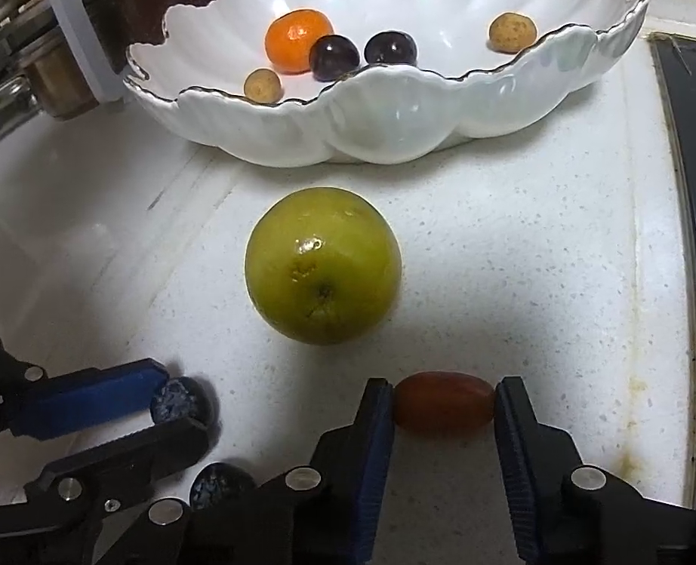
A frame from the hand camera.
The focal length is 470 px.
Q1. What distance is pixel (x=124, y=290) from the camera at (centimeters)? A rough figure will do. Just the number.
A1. 20

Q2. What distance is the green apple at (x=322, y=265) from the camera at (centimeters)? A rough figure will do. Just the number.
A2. 13

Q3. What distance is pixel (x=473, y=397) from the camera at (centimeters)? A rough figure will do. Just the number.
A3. 12

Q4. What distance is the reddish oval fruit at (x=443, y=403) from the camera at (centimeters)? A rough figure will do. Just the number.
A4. 12

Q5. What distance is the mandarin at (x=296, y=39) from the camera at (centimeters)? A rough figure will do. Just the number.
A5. 25

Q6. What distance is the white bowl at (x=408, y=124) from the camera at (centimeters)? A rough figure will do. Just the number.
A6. 15

